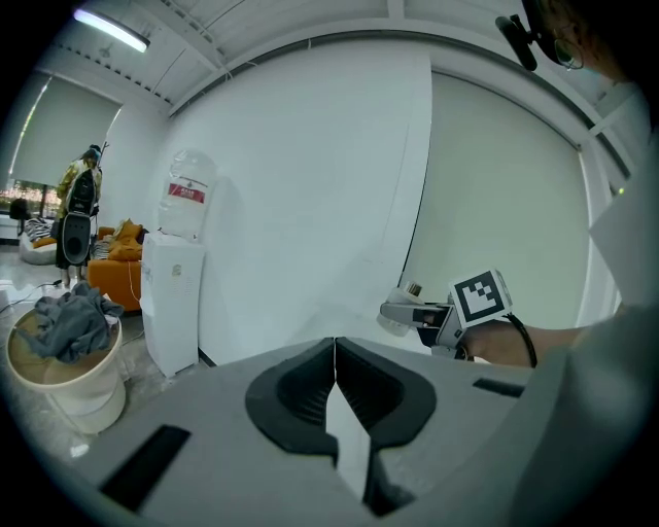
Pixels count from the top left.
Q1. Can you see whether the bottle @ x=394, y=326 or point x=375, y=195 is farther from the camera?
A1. Point x=375, y=195 sits farther back.

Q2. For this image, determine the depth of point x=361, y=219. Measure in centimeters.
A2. Roughly 55.1 centimeters from the viewpoint.

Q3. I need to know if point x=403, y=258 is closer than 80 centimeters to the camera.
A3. Yes

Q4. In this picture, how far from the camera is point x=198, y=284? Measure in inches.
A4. Maybe 30.2 inches.

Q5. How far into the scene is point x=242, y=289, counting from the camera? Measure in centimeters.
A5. Maybe 70.2 centimeters.

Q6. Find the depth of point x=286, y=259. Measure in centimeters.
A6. Point x=286, y=259 sits about 63.4 centimeters away.

